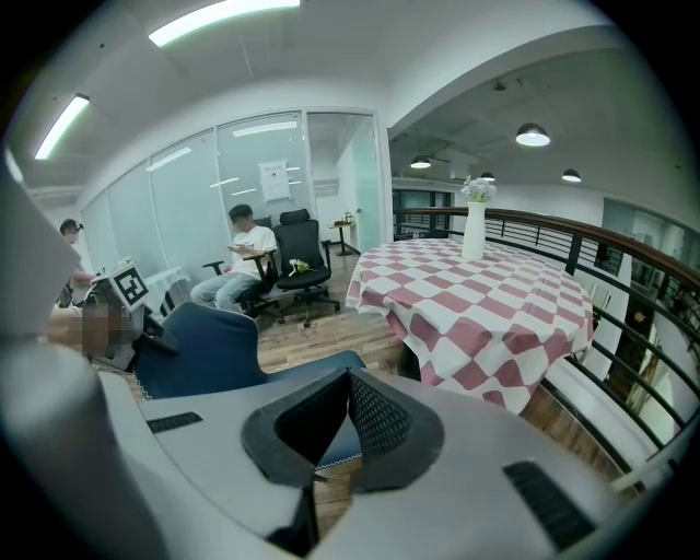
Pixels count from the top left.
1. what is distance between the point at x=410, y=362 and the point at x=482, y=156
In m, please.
About 6.687 metres, straight-line.
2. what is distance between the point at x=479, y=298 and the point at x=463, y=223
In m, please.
About 7.252 metres, straight-line.
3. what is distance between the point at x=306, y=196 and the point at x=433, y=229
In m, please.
About 1.543 metres, straight-line.
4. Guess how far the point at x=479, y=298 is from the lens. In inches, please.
Approximately 13.8 inches.
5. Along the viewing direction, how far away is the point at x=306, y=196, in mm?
The camera is 1854 millimetres from the point at x=306, y=196.
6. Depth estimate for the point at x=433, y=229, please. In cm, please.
I'd say 167.3 centimetres.
